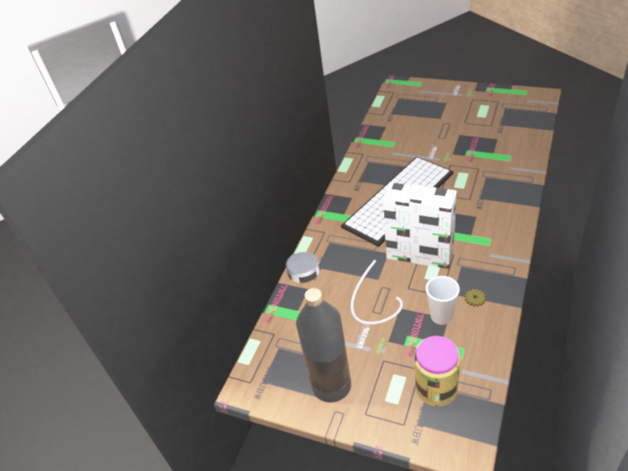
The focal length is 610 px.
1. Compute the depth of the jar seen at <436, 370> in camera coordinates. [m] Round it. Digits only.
1.2
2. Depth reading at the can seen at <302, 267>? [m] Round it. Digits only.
1.6
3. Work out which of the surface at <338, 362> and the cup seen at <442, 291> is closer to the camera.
surface at <338, 362>
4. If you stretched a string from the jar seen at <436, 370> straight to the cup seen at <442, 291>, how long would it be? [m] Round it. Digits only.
0.3
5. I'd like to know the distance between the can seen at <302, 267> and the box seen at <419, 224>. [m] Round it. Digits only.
0.3
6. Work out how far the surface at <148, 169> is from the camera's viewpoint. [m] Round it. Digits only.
1.4
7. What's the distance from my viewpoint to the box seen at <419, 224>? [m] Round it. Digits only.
1.5
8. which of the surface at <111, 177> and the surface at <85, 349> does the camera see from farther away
surface at <85, 349>
